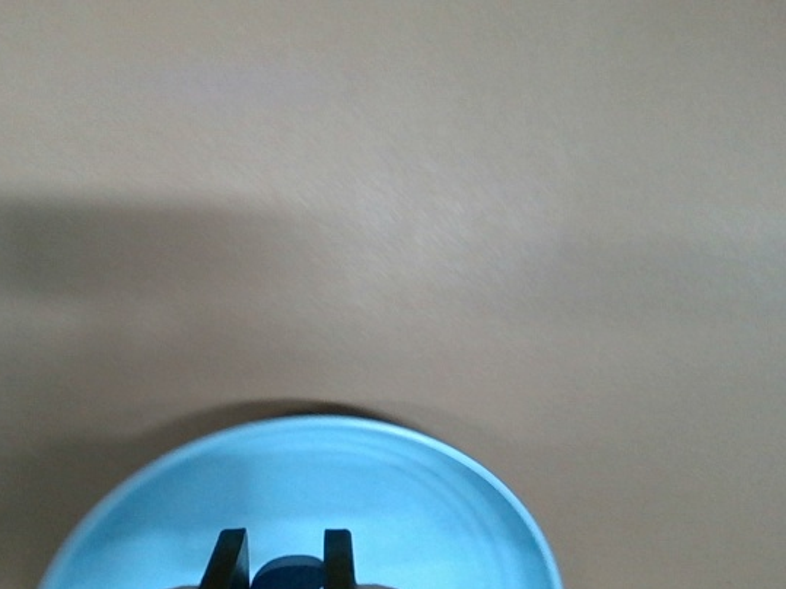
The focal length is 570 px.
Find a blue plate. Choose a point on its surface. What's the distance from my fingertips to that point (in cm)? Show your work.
Where the fingertips would meet: at (285, 557), depth ≈ 16.4 cm
Blue plate: at (444, 532), depth ≈ 22.2 cm
Ahead = object depth − fingertip depth = 22.2 − 16.4 = 5.8 cm
Right of the fingertips ≈ 5.9 cm
Down from the fingertips ≈ 1.2 cm
Straight-line distance = √(ahead² + right² + down²) = √(5.8² + 5.9² + 1.2²) = 8.4 cm
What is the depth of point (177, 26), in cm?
17.9
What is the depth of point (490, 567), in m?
0.226
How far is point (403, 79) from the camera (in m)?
0.192
